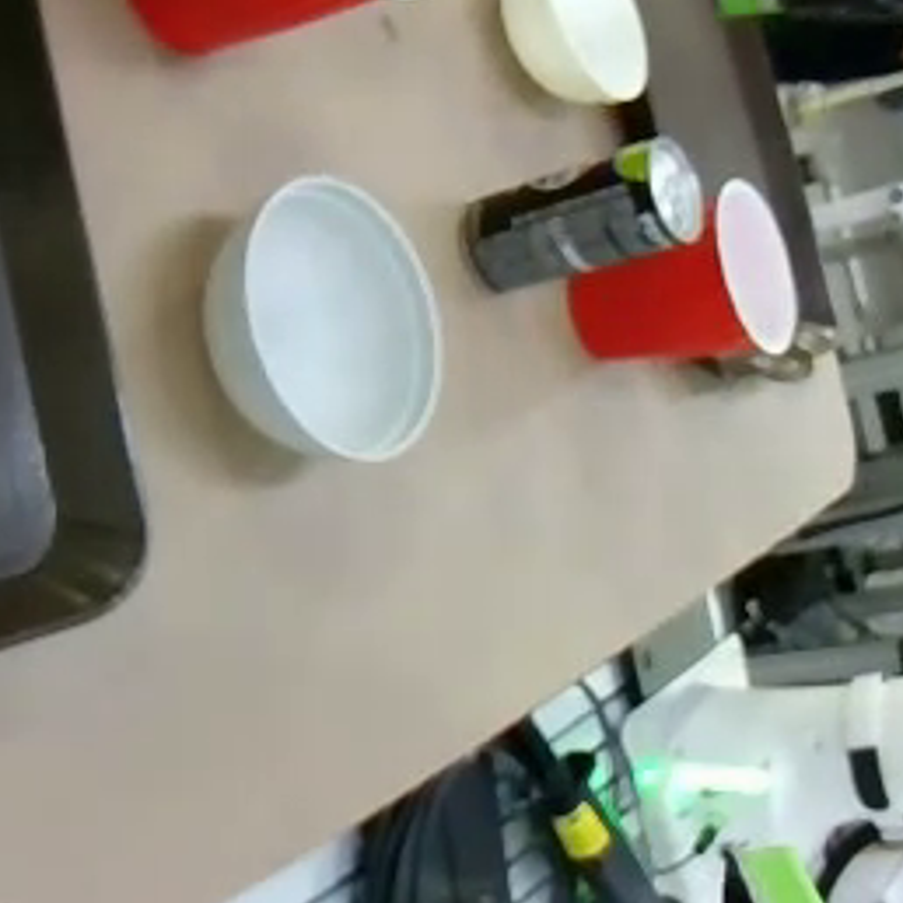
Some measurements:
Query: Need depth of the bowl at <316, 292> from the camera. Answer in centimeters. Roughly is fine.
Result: 53 cm.
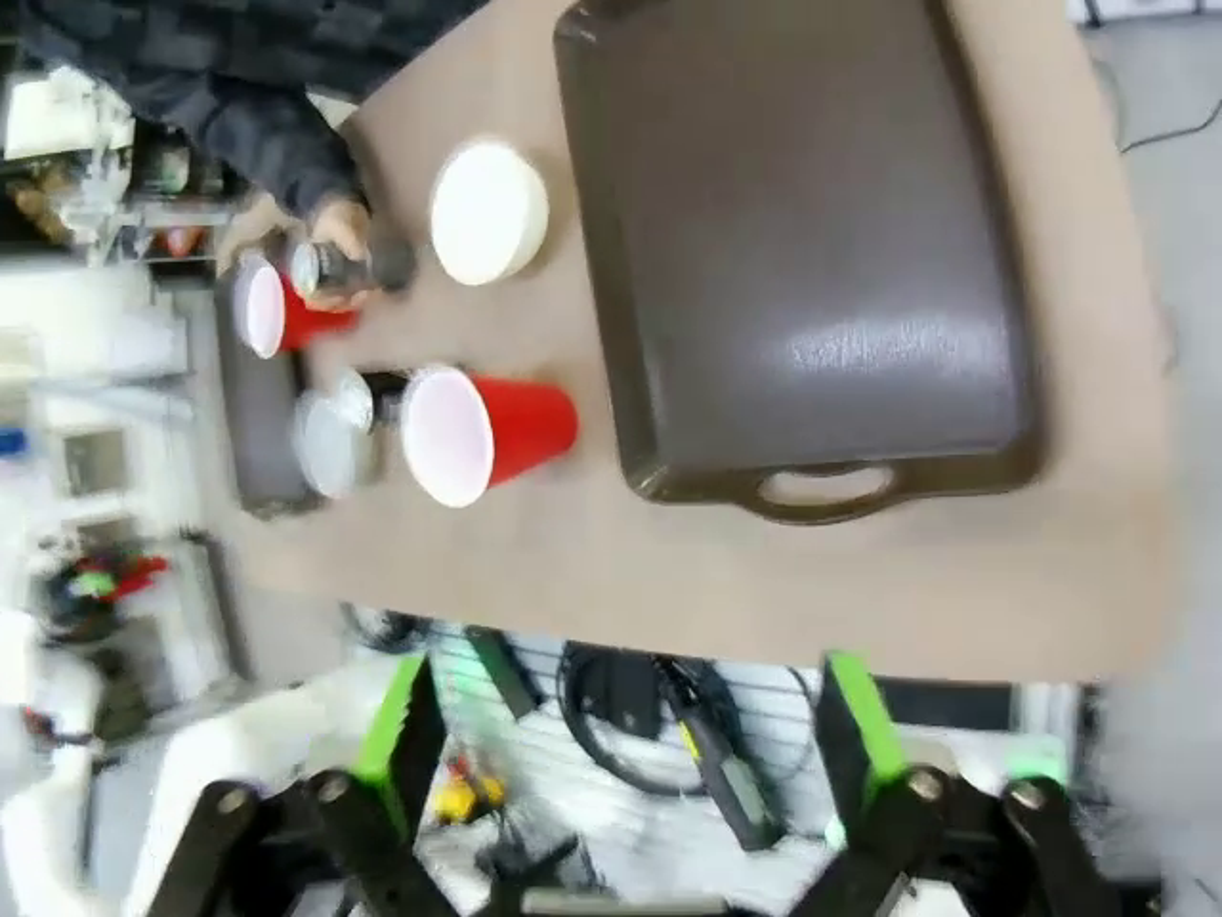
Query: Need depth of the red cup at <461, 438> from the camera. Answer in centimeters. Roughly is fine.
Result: 51 cm.
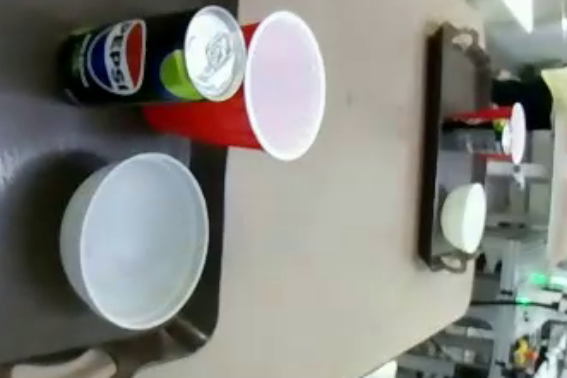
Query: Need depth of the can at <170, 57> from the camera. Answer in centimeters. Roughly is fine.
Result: 32 cm.
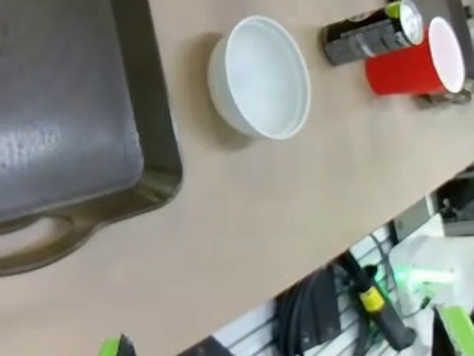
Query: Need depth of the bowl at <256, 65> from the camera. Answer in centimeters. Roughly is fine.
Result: 53 cm.
